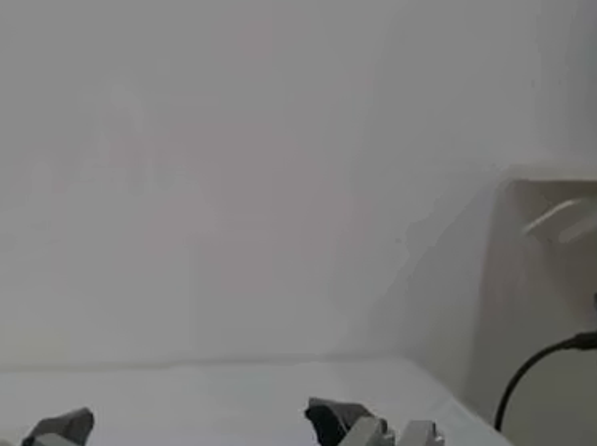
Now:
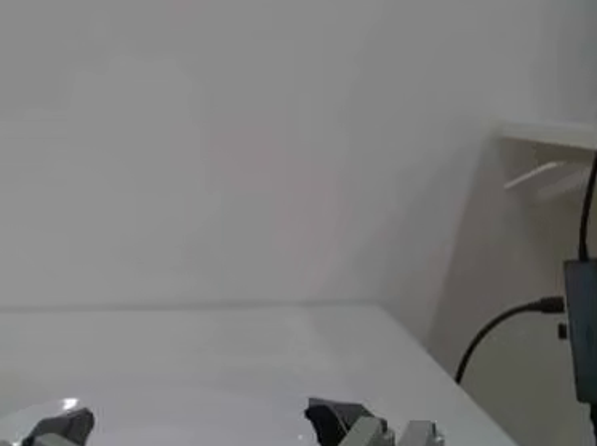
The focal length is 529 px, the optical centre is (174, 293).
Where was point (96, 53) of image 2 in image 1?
[114, 118]
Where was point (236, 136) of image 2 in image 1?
[249, 190]
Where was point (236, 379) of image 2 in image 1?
[257, 428]
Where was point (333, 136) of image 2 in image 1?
[345, 187]
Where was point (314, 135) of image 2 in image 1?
[326, 186]
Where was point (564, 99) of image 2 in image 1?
[574, 143]
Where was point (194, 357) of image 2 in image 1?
[214, 408]
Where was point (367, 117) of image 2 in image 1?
[377, 168]
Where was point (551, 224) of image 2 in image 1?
[578, 267]
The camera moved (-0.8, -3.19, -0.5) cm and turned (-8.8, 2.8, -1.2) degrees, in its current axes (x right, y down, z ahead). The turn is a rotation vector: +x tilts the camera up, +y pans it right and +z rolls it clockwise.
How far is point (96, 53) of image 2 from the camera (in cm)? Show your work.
Same point in image 1: (114, 118)
Lens distortion: small
With the camera's turn undone = (114, 118) rotated by (8.8, -2.8, 1.2) degrees = (88, 19)
Disparity in y = 19 − 53 = -34 px
Pixels from centre = 19 − 293 = -274 px
Depth = (focal length × move down − pixels from centre × move ahead) / disparity = (529 × (-3.19) − (-274) × (-0.5)) / (-34) = (-1687.51 − 137) / (-34) = -1824.51 / (-34) = 53.7 cm
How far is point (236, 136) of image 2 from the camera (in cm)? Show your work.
Same point in image 1: (249, 190)
Lens distortion: small
With the camera's turn undone = (249, 190) rotated by (8.8, -2.8, 1.2) degrees = (228, 105)
Disparity in y = 105 − 136 = -31 px
Pixels from centre = 105 − 293 = -188 px
Depth = (focal length × move down − pixels from centre × move ahead) / disparity = (529 × (-3.19) − (-188) × (-0.5)) / (-31) = (-1687.51 − 94) / (-31) = -1781.51 / (-31) = 57.5 cm
